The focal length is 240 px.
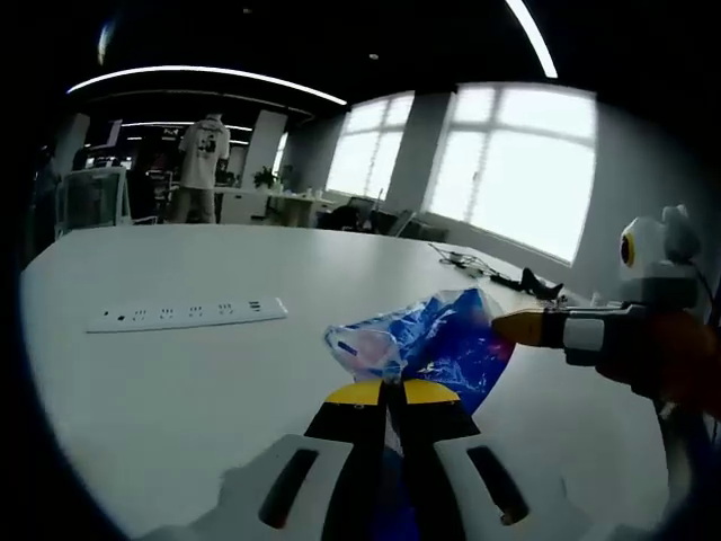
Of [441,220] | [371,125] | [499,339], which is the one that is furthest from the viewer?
[371,125]

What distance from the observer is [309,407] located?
0.17 m

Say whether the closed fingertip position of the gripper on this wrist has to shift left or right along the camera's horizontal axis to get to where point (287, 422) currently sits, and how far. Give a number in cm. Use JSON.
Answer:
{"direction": "left", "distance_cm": 6.9}

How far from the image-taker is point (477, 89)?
1984 mm

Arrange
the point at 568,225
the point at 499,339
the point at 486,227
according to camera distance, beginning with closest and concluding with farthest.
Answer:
the point at 499,339 < the point at 568,225 < the point at 486,227

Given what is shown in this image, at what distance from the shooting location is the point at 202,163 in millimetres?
1540

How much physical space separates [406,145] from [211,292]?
3034 millimetres

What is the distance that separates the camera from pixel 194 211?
175.8 cm

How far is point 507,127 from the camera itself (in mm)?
1832

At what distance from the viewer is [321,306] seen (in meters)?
0.34

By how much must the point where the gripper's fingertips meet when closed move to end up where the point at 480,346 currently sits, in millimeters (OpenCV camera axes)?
(76, 1, 42)

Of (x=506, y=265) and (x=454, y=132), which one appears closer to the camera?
(x=506, y=265)

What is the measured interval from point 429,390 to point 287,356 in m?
0.17

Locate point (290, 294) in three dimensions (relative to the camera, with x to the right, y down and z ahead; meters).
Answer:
(-0.141, 0.025, 0.340)

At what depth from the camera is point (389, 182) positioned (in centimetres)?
297.8

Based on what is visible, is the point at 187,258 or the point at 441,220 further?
the point at 441,220

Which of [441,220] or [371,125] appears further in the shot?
[371,125]

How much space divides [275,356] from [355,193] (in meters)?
3.64

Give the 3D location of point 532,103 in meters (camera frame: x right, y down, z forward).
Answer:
(1.497, -1.768, 1.564)

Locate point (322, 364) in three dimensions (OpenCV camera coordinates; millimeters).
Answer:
(-61, 86, 221)

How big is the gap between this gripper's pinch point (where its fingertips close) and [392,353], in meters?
0.01

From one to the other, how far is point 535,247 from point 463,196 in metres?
0.93

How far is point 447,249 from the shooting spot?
1.24 metres

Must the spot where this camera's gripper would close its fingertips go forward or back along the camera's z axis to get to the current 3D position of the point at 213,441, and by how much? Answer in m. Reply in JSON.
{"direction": "back", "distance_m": 0.022}

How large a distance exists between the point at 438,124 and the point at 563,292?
230.8 centimetres

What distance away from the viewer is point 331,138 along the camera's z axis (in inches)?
157.23

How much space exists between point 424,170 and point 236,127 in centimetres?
469.6
